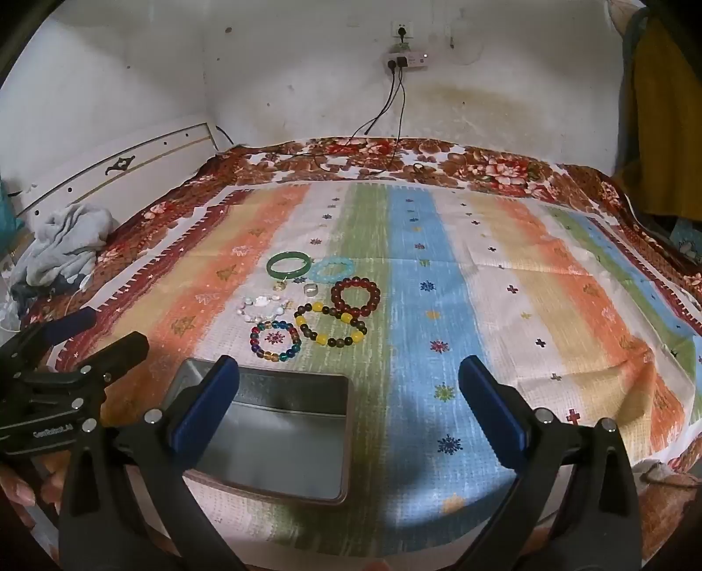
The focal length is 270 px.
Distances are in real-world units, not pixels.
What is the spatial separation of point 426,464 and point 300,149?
1179 mm

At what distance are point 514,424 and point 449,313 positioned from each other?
286 mm

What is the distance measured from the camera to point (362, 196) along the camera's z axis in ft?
2.225

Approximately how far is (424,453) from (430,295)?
0.225 metres

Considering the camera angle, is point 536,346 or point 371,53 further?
point 371,53

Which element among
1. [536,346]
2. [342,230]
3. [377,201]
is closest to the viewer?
[536,346]

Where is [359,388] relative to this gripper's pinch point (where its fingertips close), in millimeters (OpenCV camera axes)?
(7, 67, 123)

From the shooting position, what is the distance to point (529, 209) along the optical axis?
2.140 feet

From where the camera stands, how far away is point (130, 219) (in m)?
0.645

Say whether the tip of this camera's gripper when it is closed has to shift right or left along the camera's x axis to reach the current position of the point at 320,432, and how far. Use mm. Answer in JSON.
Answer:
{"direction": "left", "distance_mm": 28}

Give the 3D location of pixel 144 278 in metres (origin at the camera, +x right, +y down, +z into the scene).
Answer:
(-0.395, -0.012, 0.405)

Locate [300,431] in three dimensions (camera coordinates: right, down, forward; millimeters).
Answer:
(-45, 132, 213)

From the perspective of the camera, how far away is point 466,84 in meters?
0.832

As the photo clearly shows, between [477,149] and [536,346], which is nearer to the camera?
[536,346]

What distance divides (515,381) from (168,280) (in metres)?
0.545

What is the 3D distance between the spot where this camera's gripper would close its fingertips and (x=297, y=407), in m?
0.130

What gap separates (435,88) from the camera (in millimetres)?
875

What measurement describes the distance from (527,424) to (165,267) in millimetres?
569

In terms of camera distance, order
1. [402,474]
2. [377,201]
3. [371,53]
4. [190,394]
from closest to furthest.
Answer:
1. [190,394]
2. [402,474]
3. [377,201]
4. [371,53]

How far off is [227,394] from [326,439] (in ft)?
0.485

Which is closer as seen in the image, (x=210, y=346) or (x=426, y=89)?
(x=210, y=346)

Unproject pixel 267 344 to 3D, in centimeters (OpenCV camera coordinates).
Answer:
(-9.7, 7.0, 30.0)

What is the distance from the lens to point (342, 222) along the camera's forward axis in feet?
1.854

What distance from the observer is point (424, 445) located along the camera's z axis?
0.199 meters

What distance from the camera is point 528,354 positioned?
26.8 centimetres

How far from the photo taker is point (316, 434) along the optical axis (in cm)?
21.1

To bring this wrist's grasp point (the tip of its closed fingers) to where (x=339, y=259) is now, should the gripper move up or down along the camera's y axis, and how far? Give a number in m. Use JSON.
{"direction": "up", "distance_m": 0.078}
